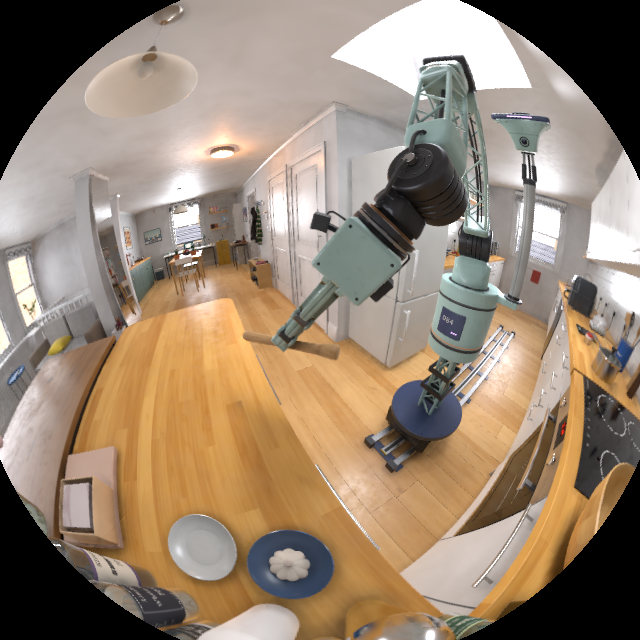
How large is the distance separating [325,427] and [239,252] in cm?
585.9

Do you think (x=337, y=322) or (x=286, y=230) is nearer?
(x=337, y=322)

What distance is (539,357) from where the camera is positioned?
1671mm

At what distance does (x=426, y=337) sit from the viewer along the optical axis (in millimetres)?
1960

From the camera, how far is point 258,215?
144.85 inches

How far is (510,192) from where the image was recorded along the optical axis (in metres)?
2.344

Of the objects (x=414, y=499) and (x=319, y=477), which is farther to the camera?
(x=414, y=499)

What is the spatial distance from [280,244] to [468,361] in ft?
9.881

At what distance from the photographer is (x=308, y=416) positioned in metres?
1.426

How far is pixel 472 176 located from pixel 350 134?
2.805m

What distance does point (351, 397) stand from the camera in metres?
1.580

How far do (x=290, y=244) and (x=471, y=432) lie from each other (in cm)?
292.6

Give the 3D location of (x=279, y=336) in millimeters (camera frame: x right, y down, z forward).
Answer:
(-68, 28, 350)

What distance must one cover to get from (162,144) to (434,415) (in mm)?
3413

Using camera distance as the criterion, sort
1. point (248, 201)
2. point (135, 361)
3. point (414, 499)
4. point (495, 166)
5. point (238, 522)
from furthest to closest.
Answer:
1. point (248, 201)
2. point (495, 166)
3. point (414, 499)
4. point (135, 361)
5. point (238, 522)

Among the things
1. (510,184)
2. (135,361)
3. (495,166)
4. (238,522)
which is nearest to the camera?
(238,522)

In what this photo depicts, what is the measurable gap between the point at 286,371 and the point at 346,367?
554 millimetres

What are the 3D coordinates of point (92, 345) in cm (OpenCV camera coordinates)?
(-108.3, 12.1, 57.1)

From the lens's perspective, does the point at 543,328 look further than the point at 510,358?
Yes

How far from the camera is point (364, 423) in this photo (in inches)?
53.16

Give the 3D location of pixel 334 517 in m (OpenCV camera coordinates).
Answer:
(0.023, 0.312, 0.228)

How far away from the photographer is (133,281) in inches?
132.67

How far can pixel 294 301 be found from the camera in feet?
10.367
